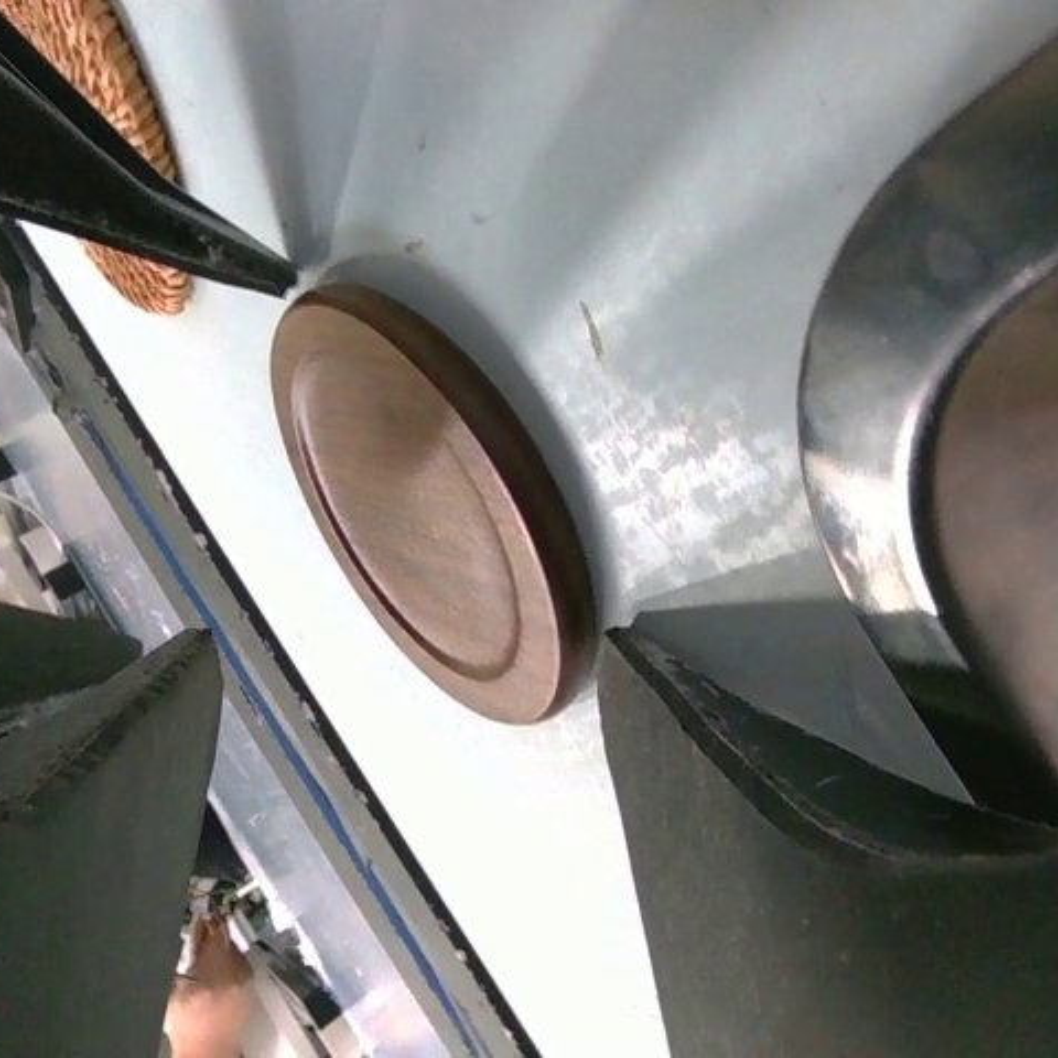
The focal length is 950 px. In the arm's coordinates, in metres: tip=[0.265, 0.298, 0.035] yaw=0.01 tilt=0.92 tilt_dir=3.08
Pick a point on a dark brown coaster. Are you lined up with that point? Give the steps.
Dark brown coaster: pixel (430, 490)
Going straight down, the gripper lands at: (493, 590)
Error right in the picture ≈ -0.017 m
Error up in the picture ≈ 0.009 m
Picture right, in the arm's axes = (cos(yaw), sin(yaw)) = (cos(0.01), sin(0.01)) = (1.000, 0.010)
Picture up, in the arm's axes = (-sin(yaw), cos(yaw)) = (-0.010, 1.000)
Move = error right · picture right + error up · picture up = -0.017 · (1.000, 0.010) + 0.009 · (-0.010, 1.000) = (-0.017, 0.009) m
New position = tip + move = (0.265, 0.298) + (-0.017, 0.009) = (0.248, 0.307) m
Length of the move = √((-0.017)² + 0.009²) = 0.019 m
Lined up (within 0.02 m)? 0.019 < 0.02, so yes
